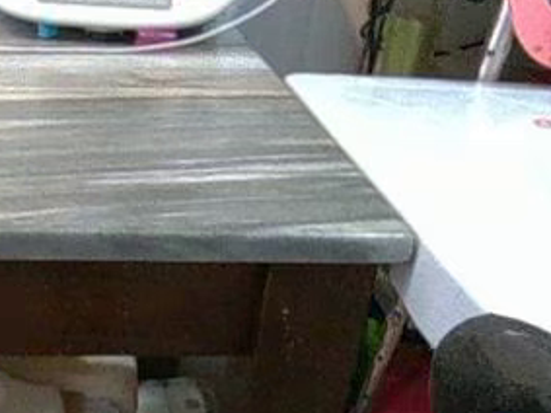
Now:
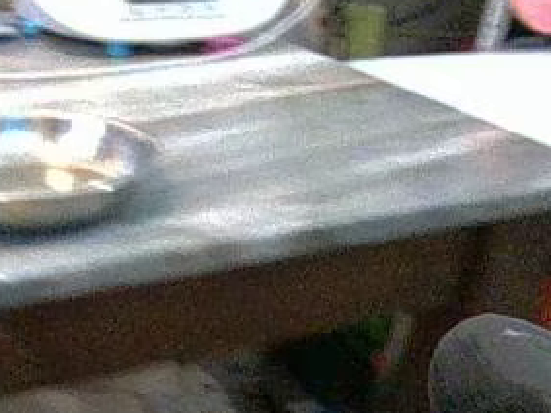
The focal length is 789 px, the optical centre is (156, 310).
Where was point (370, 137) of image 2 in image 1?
[169, 150]
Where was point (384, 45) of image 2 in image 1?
[414, 65]
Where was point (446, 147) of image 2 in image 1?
[237, 173]
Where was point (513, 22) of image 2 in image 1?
[516, 51]
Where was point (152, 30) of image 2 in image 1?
[71, 12]
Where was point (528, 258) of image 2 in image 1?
[305, 318]
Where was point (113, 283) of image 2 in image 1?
out of view
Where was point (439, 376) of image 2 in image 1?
on the gripper
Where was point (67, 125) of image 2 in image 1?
out of view
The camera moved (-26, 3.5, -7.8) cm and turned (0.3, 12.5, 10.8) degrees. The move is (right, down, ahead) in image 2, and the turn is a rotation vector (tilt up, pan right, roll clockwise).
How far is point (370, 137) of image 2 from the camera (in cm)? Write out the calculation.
Same point in image 1: (169, 150)
Lens distortion: small
Without the rotation = (169, 150) rotated by (-0.3, -12.5, -10.8) degrees = (-35, 167)
Shift in x = -35 - 370 = -405 px
Pixels from centre = -35 - 156 = -191 px
Depth = (focal length * move right - pixels from centre * move ahead) / shift = (789 * (-26) - (-191) * (-7.8)) / (-405) = (-20514 - 1489.8) / (-405) = -22003.8 / (-405) = 54.3 cm
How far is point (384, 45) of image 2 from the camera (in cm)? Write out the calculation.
Same point in image 1: (414, 65)
Lens distortion: small
Without the rotation = (414, 65) rotated by (-0.3, -12.5, -10.8) degrees = (187, 53)
Shift in x = 187 - 384 = -197 px
Pixels from centre = 187 - 156 = 31 px
Depth = (focal length * move right - pixels from centre * move ahead) / shift = (789 * (-26) - 31 * (-7.8)) / (-197) = (-20514 - (-241.8)) / (-197) = -20272.2 / (-197) = 102.9 cm
